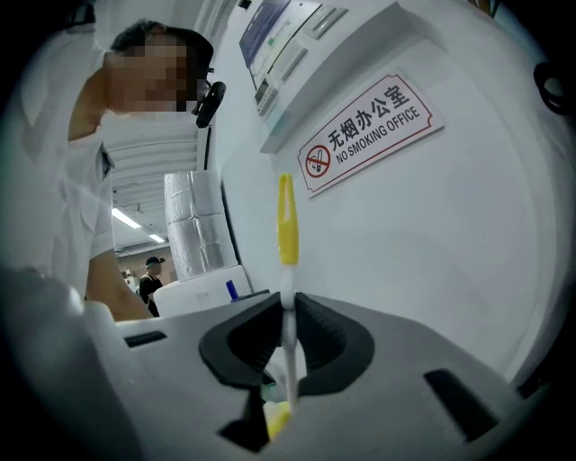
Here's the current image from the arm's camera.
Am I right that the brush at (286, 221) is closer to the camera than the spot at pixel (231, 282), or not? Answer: Yes
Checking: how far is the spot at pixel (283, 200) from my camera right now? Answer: It's roughly 4.5in from the lens.
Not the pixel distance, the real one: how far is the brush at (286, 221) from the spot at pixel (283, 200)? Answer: 0.7in or so.
